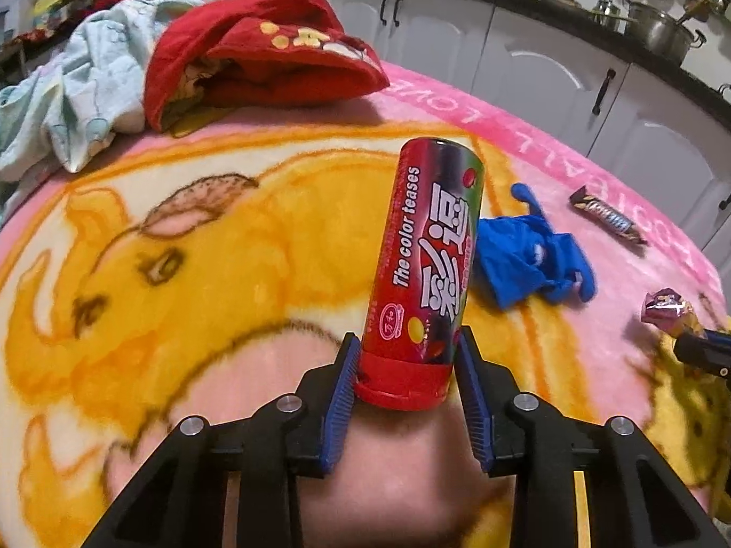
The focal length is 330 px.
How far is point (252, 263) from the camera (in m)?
0.157
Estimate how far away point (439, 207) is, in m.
0.104
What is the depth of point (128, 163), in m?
0.194
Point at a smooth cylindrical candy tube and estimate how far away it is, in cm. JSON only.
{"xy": [430, 256], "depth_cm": 10.2}
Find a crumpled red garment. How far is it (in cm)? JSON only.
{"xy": [265, 58], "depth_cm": 21.0}
